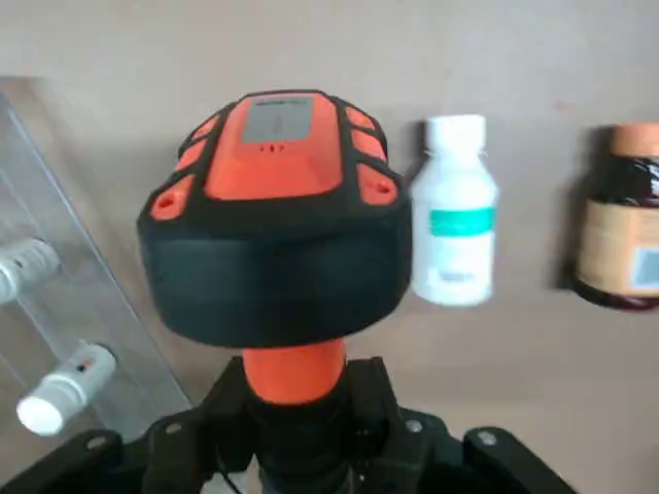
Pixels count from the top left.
nearest pick (the surface at x=276, y=122, the surface at x=553, y=161) = the surface at x=276, y=122
nearest pick (the surface at x=382, y=33, the surface at x=363, y=354) = the surface at x=382, y=33
nearest pick (the surface at x=268, y=449, the surface at x=628, y=135) = the surface at x=268, y=449
the surface at x=638, y=147 z-depth = 20.1 cm
d(the surface at x=382, y=33, the surface at x=553, y=161) = 12.2 cm
